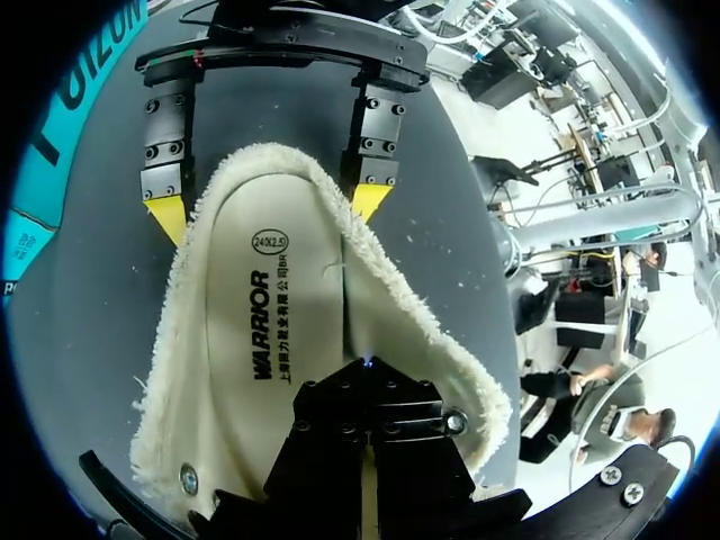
- Tell me how far it is between the spot at pixel column 232, row 381 and the insole seen at column 270, row 338. Report lengths in cm.
- About 3.0 cm
- Tell me how far it is between the spot at pixel column 548, row 359 and the spot at pixel column 475, row 251. Report lengths in cm.
- About 215.9 cm
- Tell me how far it is between the spot at pixel column 533, row 321 and the spot at pixel column 230, row 286. Report lengths in cm.
- About 98.8 cm
- Tell me how far it is between the spot at pixel column 326, row 131 and the spot at pixel column 516, row 316. Report lengths in cm.
- About 100.0 cm
- Please report the distance between the lens and the insole seen at column 270, row 338. Report lengths in cm.
- About 9.9 cm
- which is deeper the spot at pixel column 326, row 131 or the spot at pixel column 230, row 286
- The spot at pixel column 326, row 131
- For this image, determine the depth of the spot at pixel column 516, row 316. Report lengths in cm.
- About 84.8 cm
